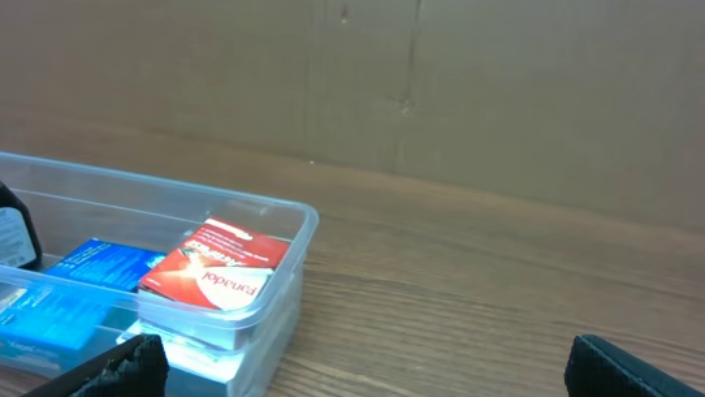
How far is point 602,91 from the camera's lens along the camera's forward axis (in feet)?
1.77

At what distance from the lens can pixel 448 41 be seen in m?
0.56

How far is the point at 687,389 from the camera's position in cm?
6.5

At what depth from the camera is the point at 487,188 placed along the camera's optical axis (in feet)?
2.07

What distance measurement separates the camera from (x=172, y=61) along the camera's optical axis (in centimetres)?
67.9

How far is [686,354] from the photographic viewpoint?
353mm

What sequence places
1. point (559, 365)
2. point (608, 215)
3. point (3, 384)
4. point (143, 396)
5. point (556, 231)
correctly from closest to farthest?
point (143, 396)
point (3, 384)
point (559, 365)
point (556, 231)
point (608, 215)

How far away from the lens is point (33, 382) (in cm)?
28.8

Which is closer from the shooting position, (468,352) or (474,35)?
(468,352)

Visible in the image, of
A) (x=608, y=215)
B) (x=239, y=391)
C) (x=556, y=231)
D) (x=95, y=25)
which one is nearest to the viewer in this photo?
(x=239, y=391)

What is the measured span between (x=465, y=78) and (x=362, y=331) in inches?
15.15

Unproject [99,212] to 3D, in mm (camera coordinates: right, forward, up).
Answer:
(-226, 379, -13)

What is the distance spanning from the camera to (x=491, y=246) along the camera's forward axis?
19.19 inches

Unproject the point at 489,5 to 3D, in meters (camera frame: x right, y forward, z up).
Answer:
(0.175, 0.535, 0.246)

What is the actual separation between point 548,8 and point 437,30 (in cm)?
13.7

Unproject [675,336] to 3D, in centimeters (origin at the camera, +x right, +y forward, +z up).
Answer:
(29.5, 37.4, -12.6)

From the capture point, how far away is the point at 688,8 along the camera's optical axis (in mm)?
482

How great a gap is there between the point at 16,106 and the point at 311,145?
0.58m

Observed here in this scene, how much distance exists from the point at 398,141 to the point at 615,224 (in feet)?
1.05

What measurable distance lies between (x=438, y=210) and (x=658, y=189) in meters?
0.31

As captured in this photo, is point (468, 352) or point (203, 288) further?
point (468, 352)

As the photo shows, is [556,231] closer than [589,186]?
Yes

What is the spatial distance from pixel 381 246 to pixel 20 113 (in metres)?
0.73
